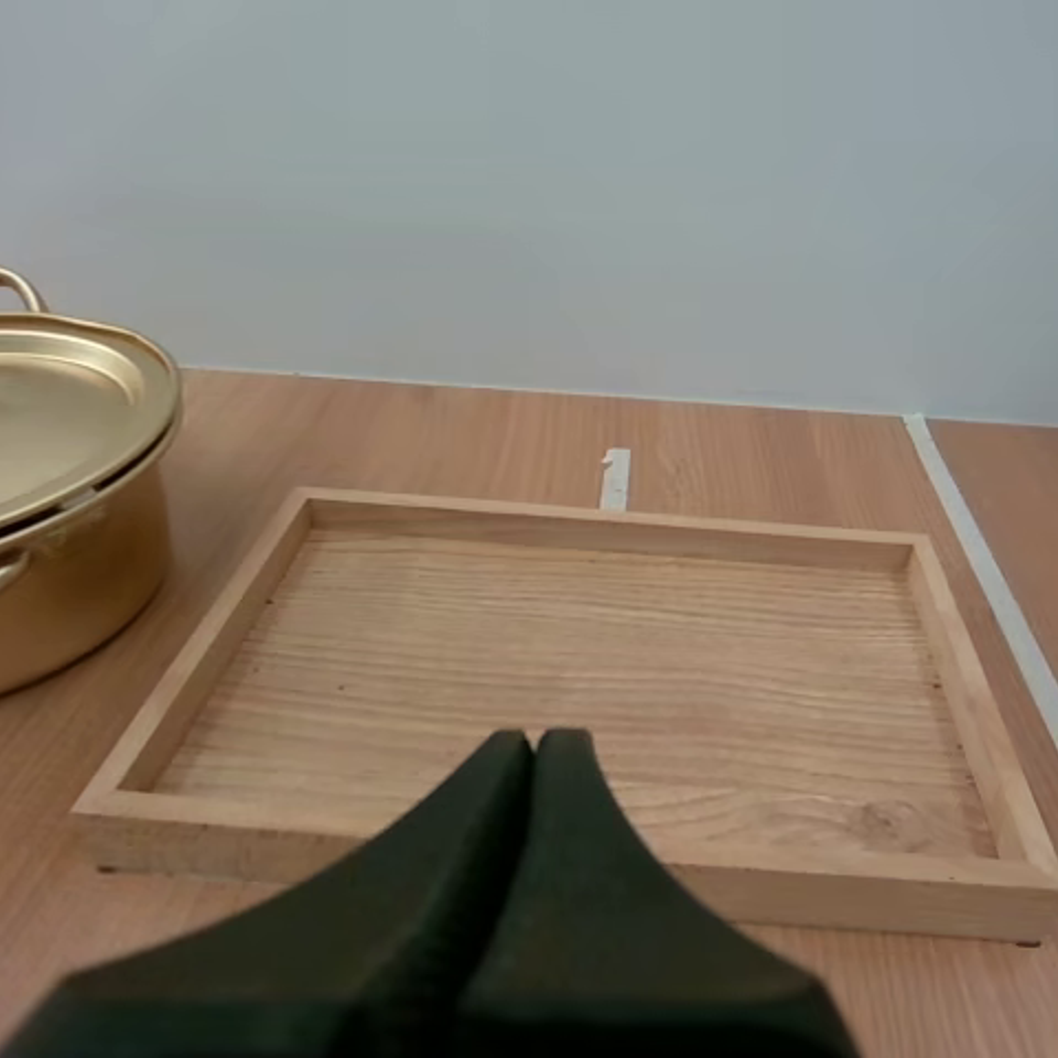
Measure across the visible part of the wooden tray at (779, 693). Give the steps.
Actual size ≈ 26.0 cm
Edges: (163, 676), (1007, 741)
Size in pixels = √((1007 - 163)² + (741 - 676)²) = 846 px
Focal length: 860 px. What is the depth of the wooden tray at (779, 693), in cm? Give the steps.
Distance from the camera = focal length · actual size / size in pixels = 860 · 26.0 / 846 = 26.4 cm
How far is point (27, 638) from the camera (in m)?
0.27
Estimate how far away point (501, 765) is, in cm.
10.1
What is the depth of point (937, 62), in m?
0.38
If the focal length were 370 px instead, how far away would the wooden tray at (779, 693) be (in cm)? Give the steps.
Distance from the camera = focal length · actual size / size in pixels = 370 · 26.0 / 846 = 11.4 cm
